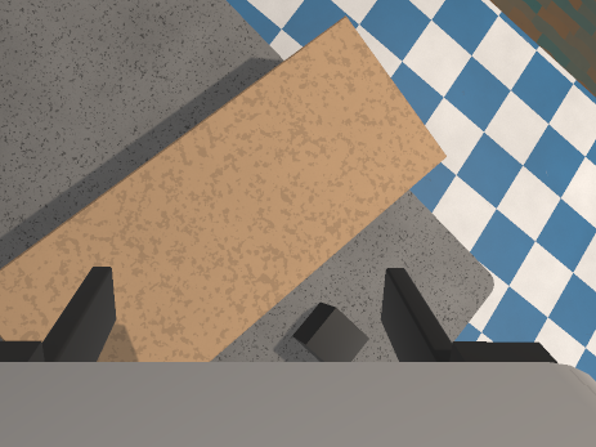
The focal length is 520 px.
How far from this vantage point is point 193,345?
22.1cm

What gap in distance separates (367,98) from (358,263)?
10.9cm

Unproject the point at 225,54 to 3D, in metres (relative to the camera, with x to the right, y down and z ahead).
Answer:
(-0.042, -0.098, 0.298)

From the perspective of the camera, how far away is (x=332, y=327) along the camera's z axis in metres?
0.284

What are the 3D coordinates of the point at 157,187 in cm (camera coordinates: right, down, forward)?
(-6.0, -1.5, 21.8)

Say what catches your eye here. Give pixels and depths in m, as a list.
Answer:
- box (228,210): 0.227 m
- block (330,335): 0.284 m

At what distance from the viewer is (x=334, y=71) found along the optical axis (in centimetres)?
24.4

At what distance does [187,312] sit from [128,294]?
2.6cm

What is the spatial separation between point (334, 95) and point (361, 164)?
0.034 metres

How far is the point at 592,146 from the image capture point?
373 millimetres

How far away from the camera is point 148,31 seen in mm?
285

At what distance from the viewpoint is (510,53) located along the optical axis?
0.356 metres

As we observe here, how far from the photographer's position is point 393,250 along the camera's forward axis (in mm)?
325

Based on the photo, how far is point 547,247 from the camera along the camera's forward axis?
1.179 feet
